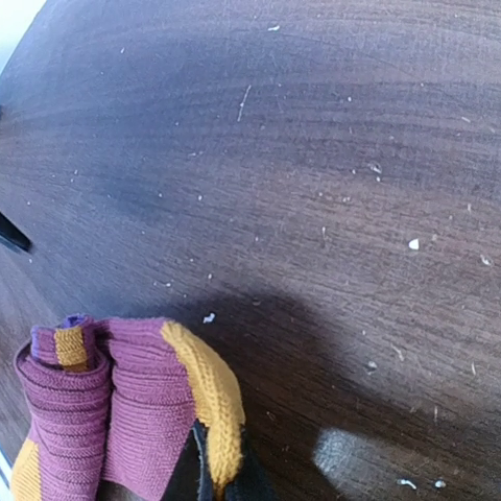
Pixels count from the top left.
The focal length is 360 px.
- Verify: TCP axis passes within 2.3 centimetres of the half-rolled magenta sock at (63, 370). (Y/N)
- N.
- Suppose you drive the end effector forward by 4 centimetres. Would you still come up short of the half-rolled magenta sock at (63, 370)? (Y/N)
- N.
